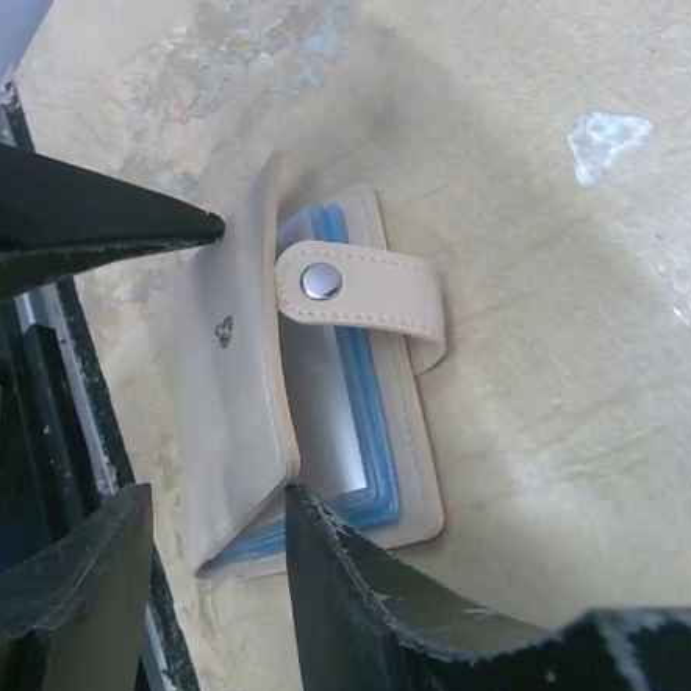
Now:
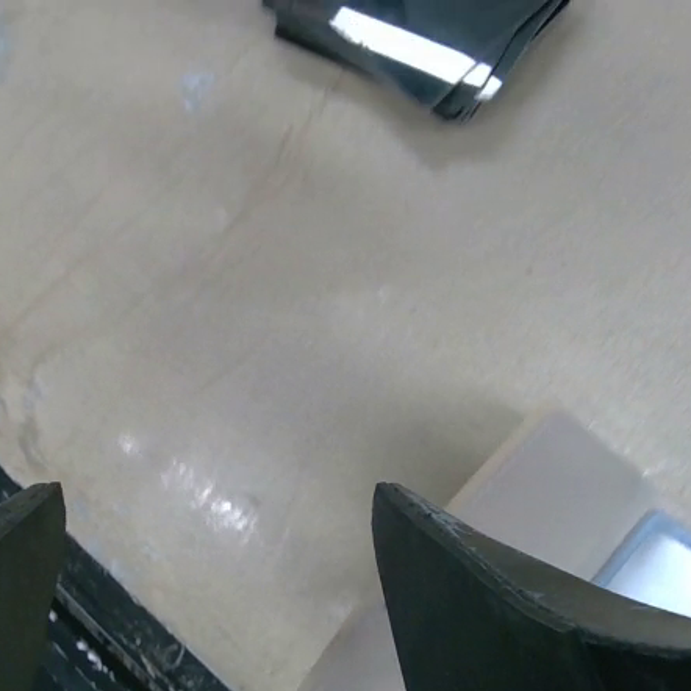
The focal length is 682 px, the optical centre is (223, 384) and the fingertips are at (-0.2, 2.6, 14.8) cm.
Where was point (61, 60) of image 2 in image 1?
[400, 71]
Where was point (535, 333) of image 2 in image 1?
out of view
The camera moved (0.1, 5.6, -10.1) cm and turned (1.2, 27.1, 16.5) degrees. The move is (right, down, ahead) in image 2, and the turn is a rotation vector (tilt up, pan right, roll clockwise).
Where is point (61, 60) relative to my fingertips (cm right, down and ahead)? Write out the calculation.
Same point in image 1: (400, 71)
Lens distortion: small
With the camera's turn undone = (400, 71) rotated by (-1.2, -27.1, -16.5) degrees = (-21, 91)
Parallax in x = -21 - 61 = -82 px
Pixels from centre = -21 - 223 = -244 px
Depth = (focal length * move right - pixels from centre * move ahead) / parallax = (682 * 0.1 - (-244) * (-10.1)) / (-82) = (68.2 - 2464.4) / (-82) = -2396.2 / (-82) = 29.2 cm
Right of the camera ≈ -7.0 cm
Down from the camera ≈ -14.0 cm
Offset = (right, down, depth) - fingertips = (-7.0, -14.0, 29.2) - (-0.2, 2.6, 14.8) = (-6.8, -16.6, 14.4) cm
Between the fingers? no
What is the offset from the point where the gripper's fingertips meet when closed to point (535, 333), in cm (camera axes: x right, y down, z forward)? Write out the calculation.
Same point in image 1: out of view, so can't triangulate
Depth by eye ≈ 22.4 cm
Right of the camera = (x - centre x) * depth / focal length = (535 - 223) * 22.4 / 682 = 10.2 cm
Down from the camera = (y - centre y) * depth / focal length = (333 - 384) * 22.4 / 682 = -1.7 cm
Offset = (right, down, depth) - fingertips = (10.2, -1.7, 22.4) - (-0.2, 2.6, 14.8) = (10.4, -4.3, 7.6) cm
Between the fingers? no
